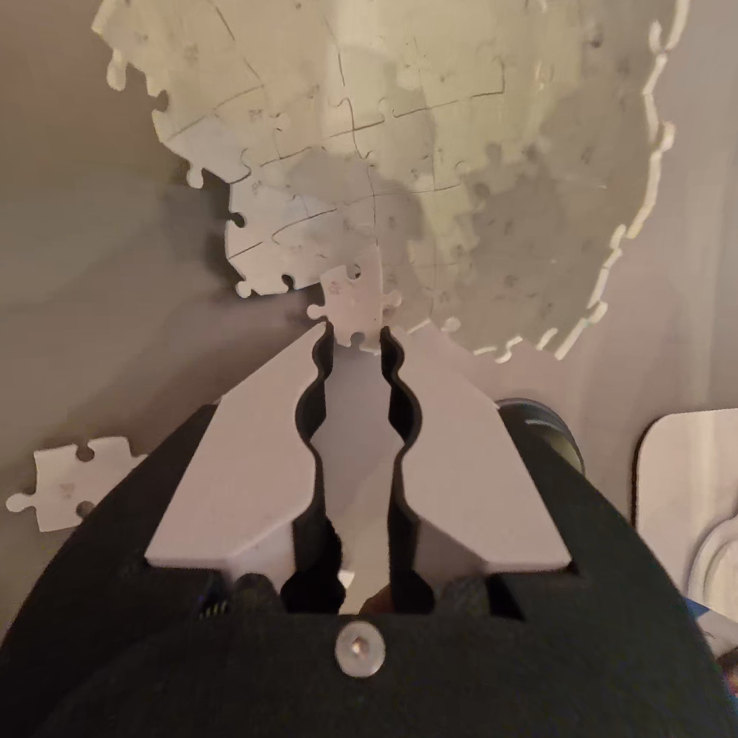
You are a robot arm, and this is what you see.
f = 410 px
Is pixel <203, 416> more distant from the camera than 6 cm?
Yes.

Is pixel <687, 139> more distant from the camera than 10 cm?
Yes.

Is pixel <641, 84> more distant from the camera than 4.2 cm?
Yes.

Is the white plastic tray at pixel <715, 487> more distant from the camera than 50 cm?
No.

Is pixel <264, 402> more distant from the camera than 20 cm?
No.

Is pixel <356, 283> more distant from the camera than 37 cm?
No.

